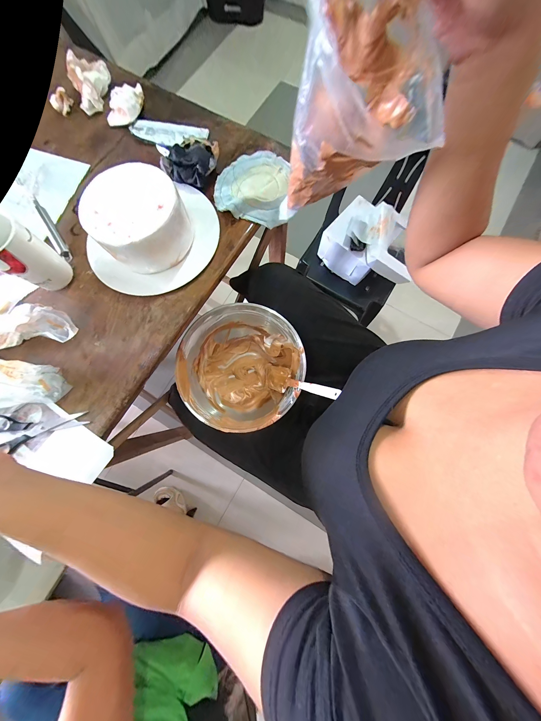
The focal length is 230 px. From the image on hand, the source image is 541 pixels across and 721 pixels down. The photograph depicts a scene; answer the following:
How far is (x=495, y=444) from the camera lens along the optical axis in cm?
16.5

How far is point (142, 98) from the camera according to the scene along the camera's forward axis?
1.520ft

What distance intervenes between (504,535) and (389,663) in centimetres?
9.6

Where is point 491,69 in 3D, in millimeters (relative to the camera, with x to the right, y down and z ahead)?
(164, -216, 169)

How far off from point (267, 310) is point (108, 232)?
0.908ft

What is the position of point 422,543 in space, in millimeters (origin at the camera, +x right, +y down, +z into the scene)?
(106, 127, 158)

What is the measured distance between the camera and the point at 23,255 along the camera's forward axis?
0.329m

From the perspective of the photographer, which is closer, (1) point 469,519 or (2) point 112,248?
(1) point 469,519

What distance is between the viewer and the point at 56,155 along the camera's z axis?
0.462m

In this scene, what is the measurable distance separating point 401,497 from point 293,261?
1.343 metres

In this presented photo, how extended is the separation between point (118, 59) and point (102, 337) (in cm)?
244.5

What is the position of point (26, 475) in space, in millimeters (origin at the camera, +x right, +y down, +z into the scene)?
(-250, 118, 233)

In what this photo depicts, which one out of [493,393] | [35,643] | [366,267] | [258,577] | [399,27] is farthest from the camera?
[366,267]

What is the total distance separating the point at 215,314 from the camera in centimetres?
45.2

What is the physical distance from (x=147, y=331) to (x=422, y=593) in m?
0.438

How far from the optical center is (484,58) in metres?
0.162

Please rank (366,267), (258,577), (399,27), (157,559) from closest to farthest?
(399,27), (258,577), (157,559), (366,267)

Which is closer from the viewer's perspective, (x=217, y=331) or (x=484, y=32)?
(x=484, y=32)

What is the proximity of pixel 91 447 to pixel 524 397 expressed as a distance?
0.512 m

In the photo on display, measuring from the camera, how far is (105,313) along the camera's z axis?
397 mm

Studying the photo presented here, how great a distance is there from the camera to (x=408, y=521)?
17.1 cm

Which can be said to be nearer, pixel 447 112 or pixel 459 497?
pixel 459 497

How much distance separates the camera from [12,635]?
320mm
